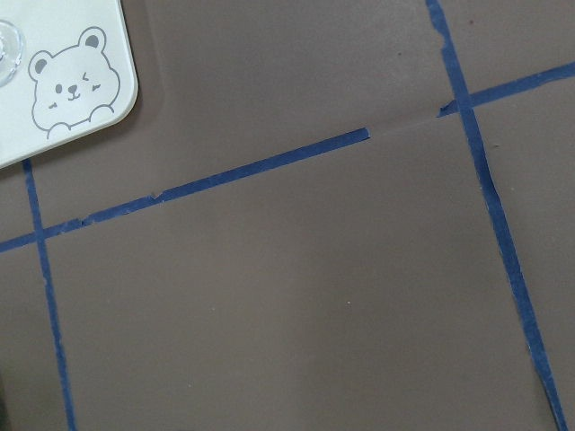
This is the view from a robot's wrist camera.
[request] Is the surface at (411, 171) less than 20 cm from the camera? Write 1 for yes and 0 for no.
[reply] 0
[request] Is the surface at (332, 327) out past 65 cm from the camera? Write 1 for yes and 0 for no.
[reply] 0
[request] Which of the surface at (367, 413) and the surface at (151, 240) is at the greater distance from the camera?
[reply] surface at (151, 240)
